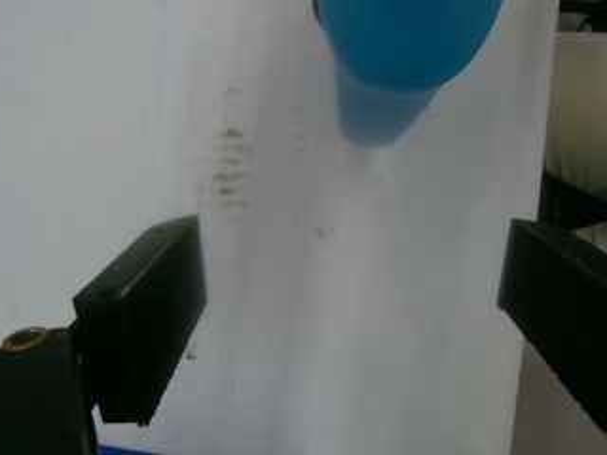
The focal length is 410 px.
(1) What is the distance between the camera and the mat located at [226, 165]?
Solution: It's roughly 327 mm from the lens.
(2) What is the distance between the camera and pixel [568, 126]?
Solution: It's roughly 435 mm from the lens.
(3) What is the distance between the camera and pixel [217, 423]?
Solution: It's roughly 330 mm from the lens.
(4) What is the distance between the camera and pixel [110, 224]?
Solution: It's roughly 336 mm from the lens.
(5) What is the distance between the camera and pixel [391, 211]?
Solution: It's roughly 317 mm from the lens.
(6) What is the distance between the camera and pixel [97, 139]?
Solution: It's roughly 336 mm from the lens.
